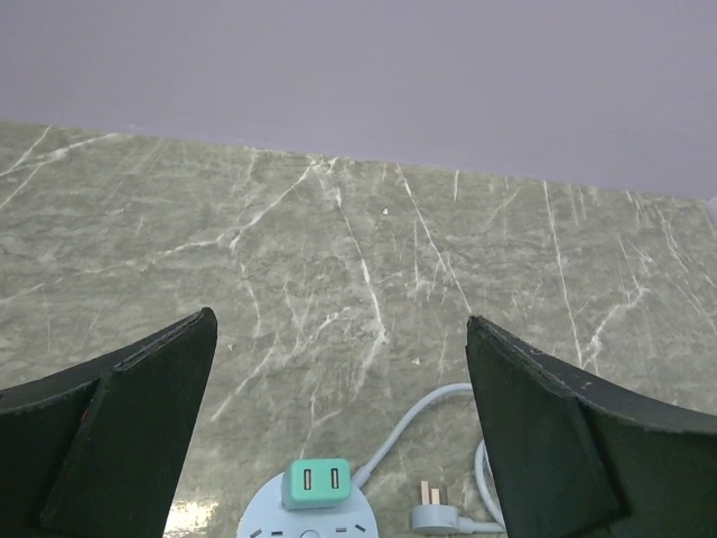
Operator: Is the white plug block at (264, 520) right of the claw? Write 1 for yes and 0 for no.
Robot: 0
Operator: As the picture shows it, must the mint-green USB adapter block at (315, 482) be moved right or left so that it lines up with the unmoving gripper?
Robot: right
